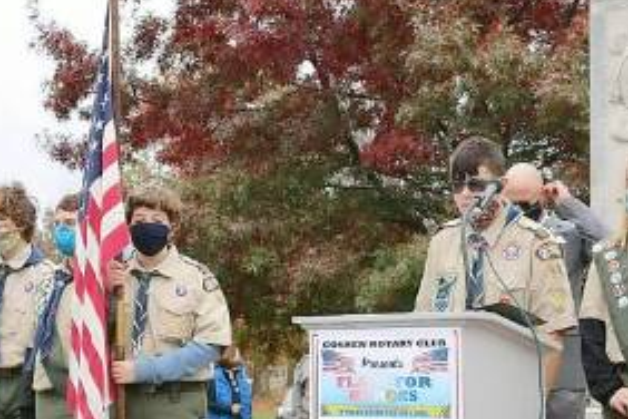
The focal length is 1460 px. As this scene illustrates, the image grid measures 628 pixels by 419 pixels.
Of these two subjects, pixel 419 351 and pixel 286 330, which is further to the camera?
pixel 286 330

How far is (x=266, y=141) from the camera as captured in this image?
1486 cm

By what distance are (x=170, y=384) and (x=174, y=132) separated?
9073 mm

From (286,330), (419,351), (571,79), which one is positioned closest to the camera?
(419,351)

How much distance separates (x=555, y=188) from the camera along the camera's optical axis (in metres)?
8.00

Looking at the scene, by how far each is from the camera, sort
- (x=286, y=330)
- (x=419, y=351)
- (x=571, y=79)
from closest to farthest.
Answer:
(x=419, y=351) → (x=571, y=79) → (x=286, y=330)

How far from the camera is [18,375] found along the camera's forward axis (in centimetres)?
762

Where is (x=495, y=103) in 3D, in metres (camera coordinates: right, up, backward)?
(1.71, 0.99, -14.00)

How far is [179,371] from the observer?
6.48 metres

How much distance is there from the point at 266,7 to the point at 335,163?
1.81m

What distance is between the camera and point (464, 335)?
17.0ft

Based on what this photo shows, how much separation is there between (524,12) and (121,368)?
9578mm

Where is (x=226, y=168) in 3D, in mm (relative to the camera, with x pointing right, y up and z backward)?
(-895, 419, -14883)

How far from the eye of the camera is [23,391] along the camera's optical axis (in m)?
7.61

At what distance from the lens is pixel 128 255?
6.70 metres

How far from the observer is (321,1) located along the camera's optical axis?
14.6 meters

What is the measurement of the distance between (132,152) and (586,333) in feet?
38.3

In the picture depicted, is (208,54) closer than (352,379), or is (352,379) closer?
(352,379)

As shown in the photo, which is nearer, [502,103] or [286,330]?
[502,103]

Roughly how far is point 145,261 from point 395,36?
796cm

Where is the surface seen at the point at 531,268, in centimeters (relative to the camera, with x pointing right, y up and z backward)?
(92, -25, -631)

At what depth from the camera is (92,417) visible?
6.37m

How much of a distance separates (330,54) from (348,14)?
0.45 meters
